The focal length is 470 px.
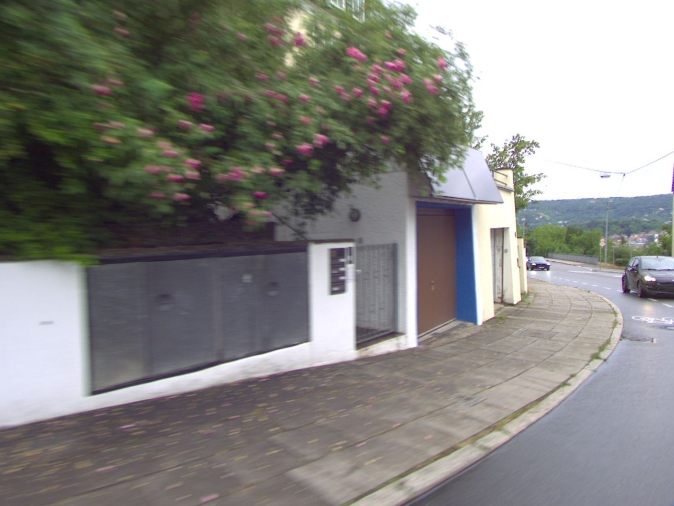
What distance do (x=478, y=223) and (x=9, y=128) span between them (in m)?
8.53

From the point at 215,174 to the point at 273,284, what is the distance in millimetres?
1629

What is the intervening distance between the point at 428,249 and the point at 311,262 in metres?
3.48

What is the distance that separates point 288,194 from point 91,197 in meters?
1.76

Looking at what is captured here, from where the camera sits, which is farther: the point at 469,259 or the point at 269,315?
the point at 469,259

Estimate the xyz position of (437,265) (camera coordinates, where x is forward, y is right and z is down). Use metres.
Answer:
(9.04, 1.90, 0.23)

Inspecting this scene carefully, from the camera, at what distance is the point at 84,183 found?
3787 millimetres

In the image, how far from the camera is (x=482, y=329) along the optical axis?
9.23 m

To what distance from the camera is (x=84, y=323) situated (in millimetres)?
3976

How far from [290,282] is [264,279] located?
0.40 m

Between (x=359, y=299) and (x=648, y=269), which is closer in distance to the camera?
(x=359, y=299)

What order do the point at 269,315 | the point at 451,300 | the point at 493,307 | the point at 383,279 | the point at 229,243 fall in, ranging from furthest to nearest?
the point at 493,307
the point at 451,300
the point at 383,279
the point at 269,315
the point at 229,243

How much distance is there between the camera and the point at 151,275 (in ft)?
14.3

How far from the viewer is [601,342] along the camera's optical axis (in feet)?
26.9

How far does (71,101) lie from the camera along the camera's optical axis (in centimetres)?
340

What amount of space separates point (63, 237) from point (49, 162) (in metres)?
0.70

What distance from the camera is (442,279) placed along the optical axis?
9.21m

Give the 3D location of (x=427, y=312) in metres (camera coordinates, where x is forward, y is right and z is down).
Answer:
(8.62, 1.64, 1.03)

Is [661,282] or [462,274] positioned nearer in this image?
[462,274]

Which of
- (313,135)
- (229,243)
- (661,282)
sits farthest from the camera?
(661,282)

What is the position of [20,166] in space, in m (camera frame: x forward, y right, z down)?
(3.42, -2.33, -0.61)

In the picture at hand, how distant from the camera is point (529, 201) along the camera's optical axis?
19035 millimetres

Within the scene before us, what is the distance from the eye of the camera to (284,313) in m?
5.52
